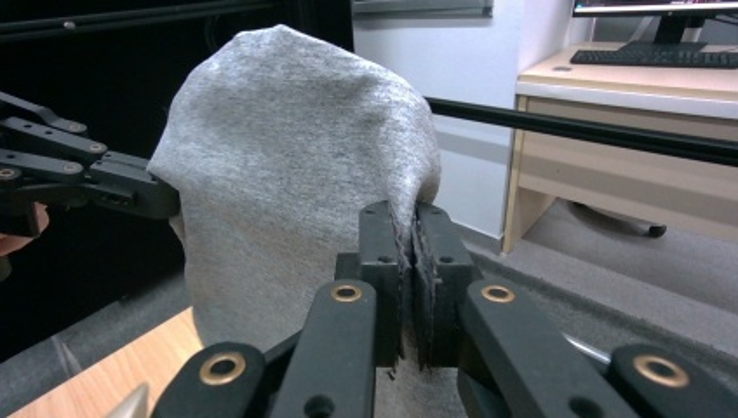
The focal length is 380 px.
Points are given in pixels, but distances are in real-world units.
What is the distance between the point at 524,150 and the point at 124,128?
53.09 inches

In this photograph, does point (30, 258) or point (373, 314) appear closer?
point (373, 314)

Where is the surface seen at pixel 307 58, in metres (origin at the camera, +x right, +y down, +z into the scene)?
(-0.023, -0.056, 0.140)

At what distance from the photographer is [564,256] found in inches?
59.54

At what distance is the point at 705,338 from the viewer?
3.746 feet

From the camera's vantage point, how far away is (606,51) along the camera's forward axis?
131.6cm

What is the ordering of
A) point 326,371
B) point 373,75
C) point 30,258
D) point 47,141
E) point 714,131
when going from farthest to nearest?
1. point 30,258
2. point 714,131
3. point 47,141
4. point 373,75
5. point 326,371

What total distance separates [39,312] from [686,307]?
217.7 cm

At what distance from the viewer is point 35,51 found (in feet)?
3.316

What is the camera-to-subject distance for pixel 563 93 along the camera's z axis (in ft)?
3.724

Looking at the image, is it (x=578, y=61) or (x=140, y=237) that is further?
(x=140, y=237)

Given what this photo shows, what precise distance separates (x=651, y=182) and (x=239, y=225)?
1.296 m

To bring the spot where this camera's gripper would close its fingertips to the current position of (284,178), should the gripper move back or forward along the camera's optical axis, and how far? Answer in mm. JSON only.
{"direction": "forward", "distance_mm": 40}

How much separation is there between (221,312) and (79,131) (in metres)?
0.126

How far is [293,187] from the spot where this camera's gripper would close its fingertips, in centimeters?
5.5

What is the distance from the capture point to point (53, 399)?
0.504 meters

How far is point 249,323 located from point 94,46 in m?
1.276

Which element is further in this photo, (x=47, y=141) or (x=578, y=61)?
(x=578, y=61)

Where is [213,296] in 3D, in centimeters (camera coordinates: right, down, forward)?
(-8.7, 5.0, 21.1)

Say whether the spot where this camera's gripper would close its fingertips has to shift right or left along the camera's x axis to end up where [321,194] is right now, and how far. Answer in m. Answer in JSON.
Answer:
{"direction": "left", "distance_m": 0.026}

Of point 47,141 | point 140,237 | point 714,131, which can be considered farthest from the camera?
point 140,237

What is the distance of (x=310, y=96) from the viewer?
0.143m

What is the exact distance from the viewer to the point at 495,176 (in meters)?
1.428

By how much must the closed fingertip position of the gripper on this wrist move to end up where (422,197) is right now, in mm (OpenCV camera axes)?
(8, -10, 7)

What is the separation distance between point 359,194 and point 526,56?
4.360 feet

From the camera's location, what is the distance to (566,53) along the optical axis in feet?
4.636

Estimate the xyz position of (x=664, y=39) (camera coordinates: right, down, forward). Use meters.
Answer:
(1.021, -0.586, 1.297)
